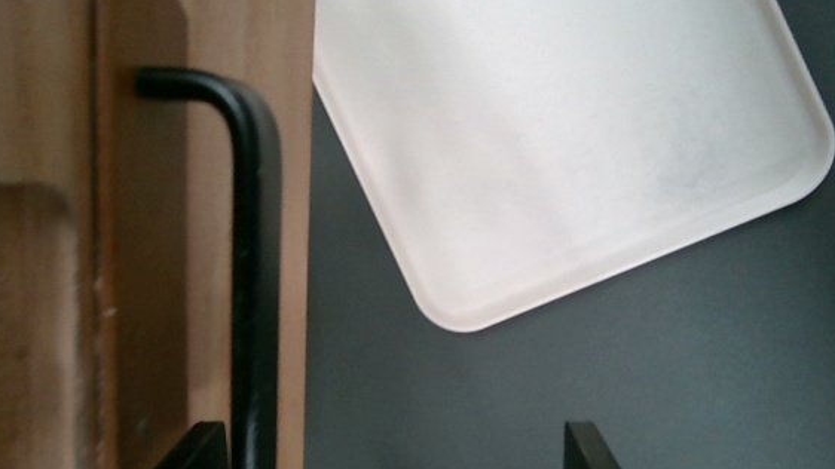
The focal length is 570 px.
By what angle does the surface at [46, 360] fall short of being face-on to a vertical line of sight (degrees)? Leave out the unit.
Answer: 83
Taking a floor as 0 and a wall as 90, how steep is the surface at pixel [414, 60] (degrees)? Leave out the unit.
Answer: 1
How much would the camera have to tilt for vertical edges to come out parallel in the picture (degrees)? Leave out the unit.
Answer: 74
